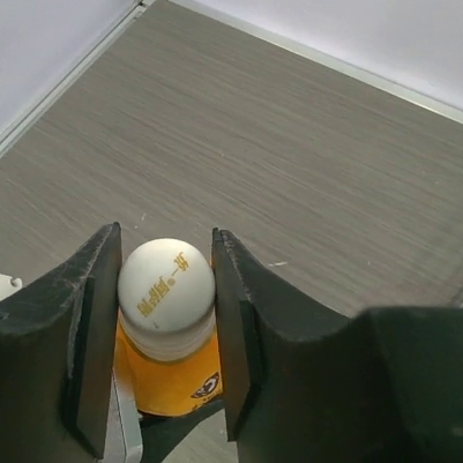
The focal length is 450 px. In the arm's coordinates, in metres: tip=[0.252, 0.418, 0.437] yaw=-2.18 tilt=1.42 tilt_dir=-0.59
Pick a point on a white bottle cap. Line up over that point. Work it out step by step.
White bottle cap: at (165, 278)
Where the gripper would land: (212, 392)
Offset right in the image: about 0.001 m
Offset up in the image: about -0.017 m (as if seen from straight overhead; perspective puts the point's pixel above the landing spot)
Image right, in the arm's axes = (cos(yaw), sin(yaw)) = (cos(-2.18), sin(-2.18)) = (-0.572, -0.820)
Image up, in the arm's axes = (-sin(yaw), cos(yaw)) = (0.820, -0.572)
Move = offset right * image right + offset up * image up = 0.001 * (-0.572, -0.820) + (-0.017) * (0.820, -0.572) = (-0.015, 0.009) m
New position = tip + move = (0.252, 0.418) + (-0.015, 0.009) = (0.237, 0.427) m
Length of the move = sqrt((-0.015)^2 + 0.009^2) = 0.017 m
Lined up before the move (within 0.02 m)? 0.017 < 0.02, so yes
